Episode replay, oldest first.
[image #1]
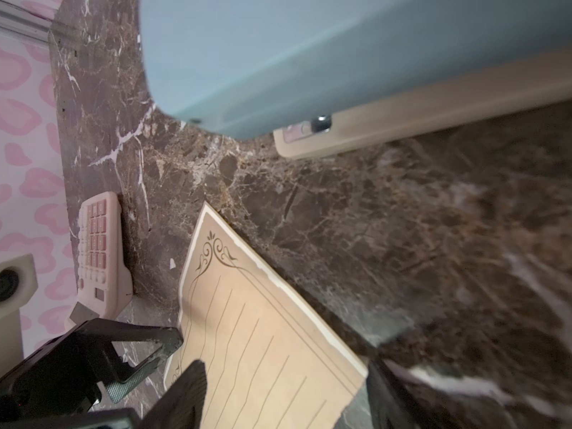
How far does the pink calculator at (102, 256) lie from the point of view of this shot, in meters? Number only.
0.240
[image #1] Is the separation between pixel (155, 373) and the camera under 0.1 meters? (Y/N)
N
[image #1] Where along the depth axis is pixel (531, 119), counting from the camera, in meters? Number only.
0.064
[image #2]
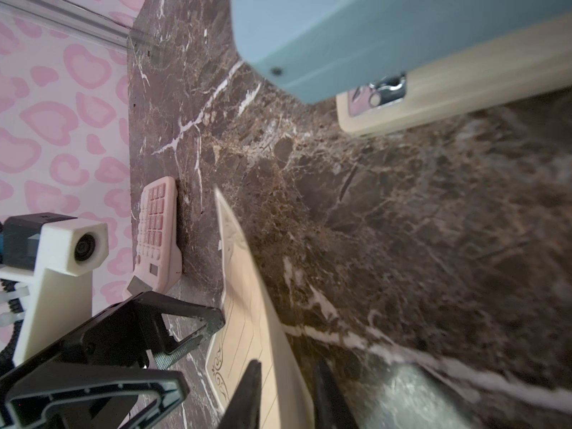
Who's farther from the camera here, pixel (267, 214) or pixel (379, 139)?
pixel (267, 214)
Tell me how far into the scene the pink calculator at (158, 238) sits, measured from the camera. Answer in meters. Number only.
0.264
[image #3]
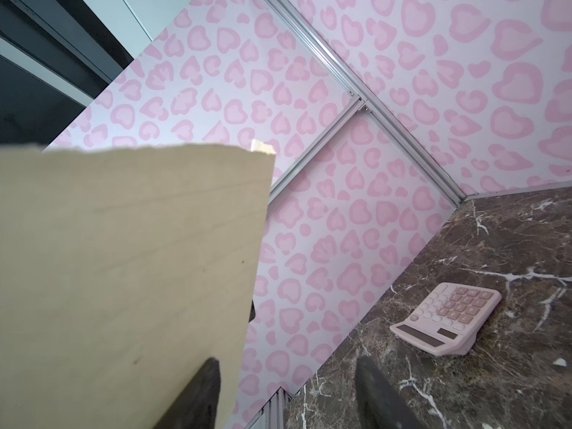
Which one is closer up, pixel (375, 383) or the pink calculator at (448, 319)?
pixel (375, 383)
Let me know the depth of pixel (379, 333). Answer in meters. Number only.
0.529
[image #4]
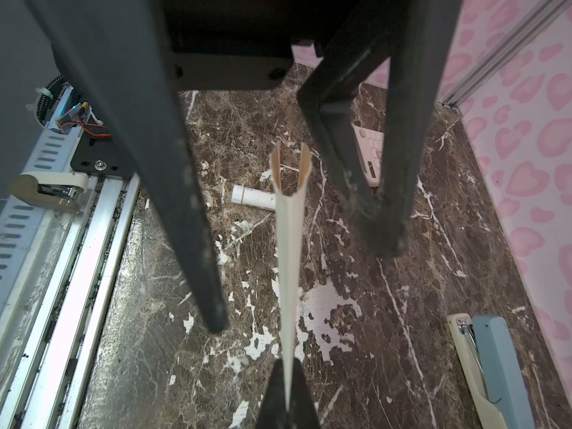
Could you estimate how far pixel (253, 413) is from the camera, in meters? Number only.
0.272
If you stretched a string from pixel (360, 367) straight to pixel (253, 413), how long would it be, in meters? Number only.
0.149
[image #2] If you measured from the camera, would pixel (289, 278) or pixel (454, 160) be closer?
pixel (454, 160)
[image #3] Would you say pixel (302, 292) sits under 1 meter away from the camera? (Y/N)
Y
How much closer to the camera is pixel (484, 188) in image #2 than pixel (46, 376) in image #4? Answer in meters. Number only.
0.162
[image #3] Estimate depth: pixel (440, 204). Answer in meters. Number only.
0.727
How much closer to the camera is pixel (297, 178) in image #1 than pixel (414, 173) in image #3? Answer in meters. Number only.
0.616
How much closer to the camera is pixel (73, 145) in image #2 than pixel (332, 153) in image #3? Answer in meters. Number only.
0.255
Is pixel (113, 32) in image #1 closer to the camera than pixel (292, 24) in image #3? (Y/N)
Y
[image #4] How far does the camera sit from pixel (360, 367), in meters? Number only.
0.326
